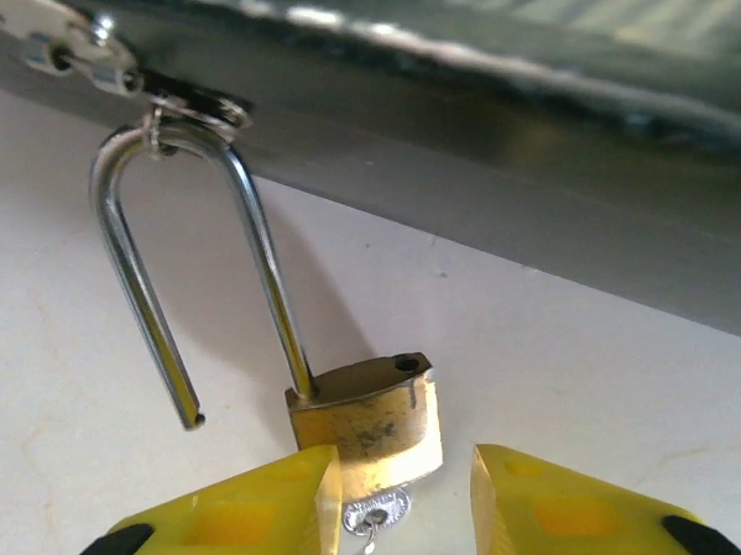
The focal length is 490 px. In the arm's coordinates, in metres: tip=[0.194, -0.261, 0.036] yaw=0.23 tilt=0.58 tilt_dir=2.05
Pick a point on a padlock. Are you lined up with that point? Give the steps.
Padlock: pixel (372, 408)
Going straight down, the gripper lands at: (410, 462)
Offset right in the picture ≈ -0.006 m
Offset up in the picture ≈ 0.012 m
Picture right, in the arm's axes = (cos(yaw), sin(yaw)) = (cos(0.23), sin(0.23)) = (0.974, 0.228)
Picture up, in the arm's axes = (-sin(yaw), cos(yaw)) = (-0.228, 0.974)
Move = offset right × picture right + offset up × picture up = -0.006 × (0.974, 0.228) + 0.012 × (-0.228, 0.974) = (-0.009, 0.010) m
Target = tip + move = (0.194, -0.261) + (-0.009, 0.010) = (0.185, -0.251) m
Distance to move = √((-0.009)² + 0.010²) = 0.013 m
Lined up (within 0.02 m)? 0.013 < 0.02, so yes
